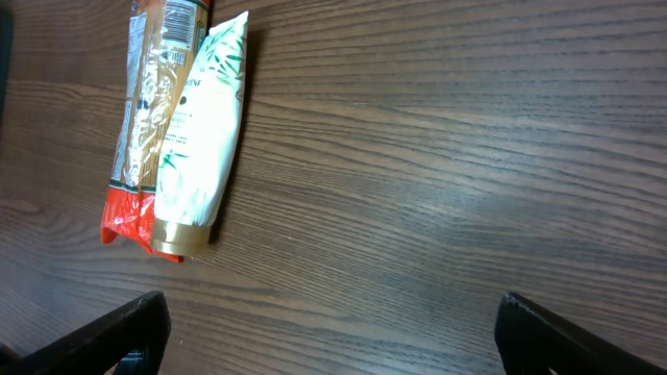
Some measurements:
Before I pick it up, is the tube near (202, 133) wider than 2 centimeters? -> yep
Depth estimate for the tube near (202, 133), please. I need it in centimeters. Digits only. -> 28.6
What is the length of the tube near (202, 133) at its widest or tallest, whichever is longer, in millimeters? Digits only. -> 204
